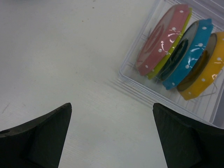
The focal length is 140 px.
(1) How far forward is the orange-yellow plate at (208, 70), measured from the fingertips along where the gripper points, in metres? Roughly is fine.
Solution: 0.13 metres
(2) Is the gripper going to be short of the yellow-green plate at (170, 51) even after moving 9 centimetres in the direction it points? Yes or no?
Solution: yes
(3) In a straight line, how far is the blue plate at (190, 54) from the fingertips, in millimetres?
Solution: 224 millimetres
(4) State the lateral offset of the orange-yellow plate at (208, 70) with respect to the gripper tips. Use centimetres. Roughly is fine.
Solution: right: 20 centimetres
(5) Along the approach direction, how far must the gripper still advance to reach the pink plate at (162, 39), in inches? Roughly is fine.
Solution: 7 inches
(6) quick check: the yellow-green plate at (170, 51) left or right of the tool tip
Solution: right
